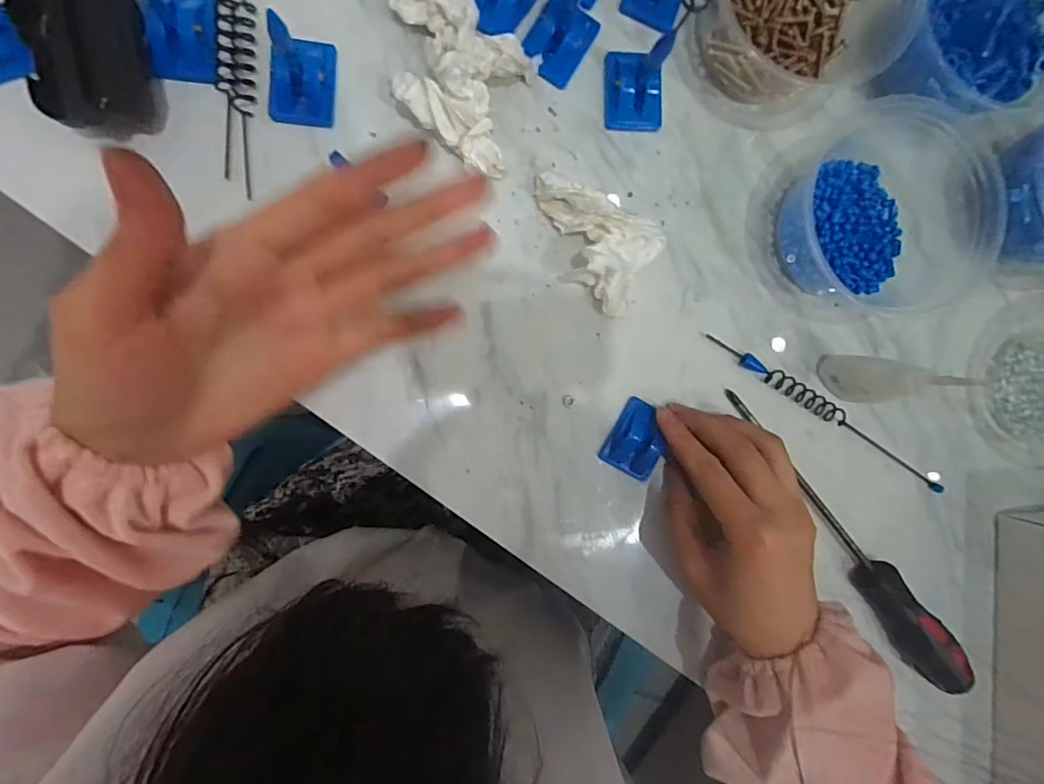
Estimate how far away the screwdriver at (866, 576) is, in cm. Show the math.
Edge pixels: (725, 393), (973, 683)
Physical span parallel to the image plane ≈ 23.6 cm
Span in pixels = √((973 - 725)² + (683 - 393)²) = 382 px
Focal length ≈ 520 px
Depth = focal length · physical span / span in pixels = 520 · 23.6 / 382 = 32.1 cm
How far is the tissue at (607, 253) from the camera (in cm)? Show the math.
Edge pixels: (534, 178), (660, 252)
Physical span parallel to the image plane ≈ 8.3 cm
Span in pixels = √((660 - 534)² + (252 - 178)²) = 146 px
Depth = focal length · physical span / span in pixels = 520 · 8.3 / 146 = 29.6 cm
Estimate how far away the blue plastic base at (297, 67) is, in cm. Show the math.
Edge pixels: (275, 11), (277, 122)
Physical span parallel to the image plane ≈ 6.0 cm
Span in pixels = √((277 - 275)² + (122 - 11)²) = 111 px
Depth = focal length · physical span / span in pixels = 520 · 6.0 / 111 = 28.1 cm
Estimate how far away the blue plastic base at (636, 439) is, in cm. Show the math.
Edge pixels: (655, 408), (620, 471)
Physical span parallel to the image plane ≈ 4.4 cm
Span in pixels = √((655 - 620)² + (471 - 408)²) = 72 px
Depth = focal length · physical span / span in pixels = 520 · 4.4 / 72 = 31.8 cm
